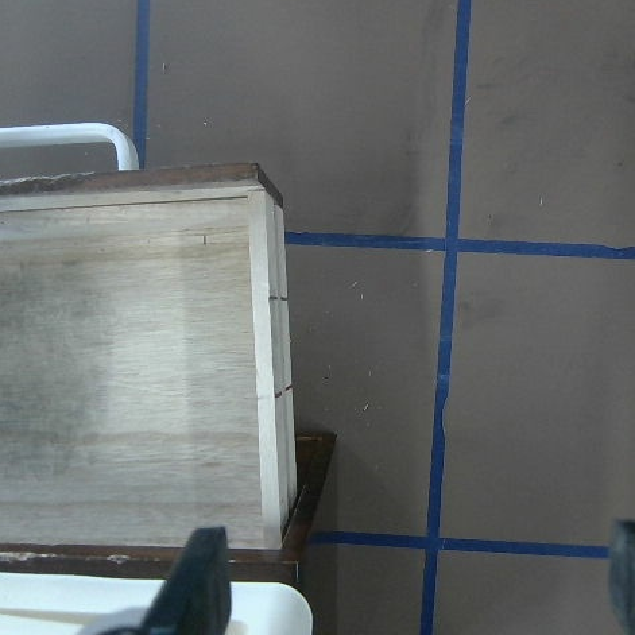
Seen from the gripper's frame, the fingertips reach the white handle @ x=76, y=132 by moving 6.8 inches to the left, 5.4 inches up and 7.6 inches forward.
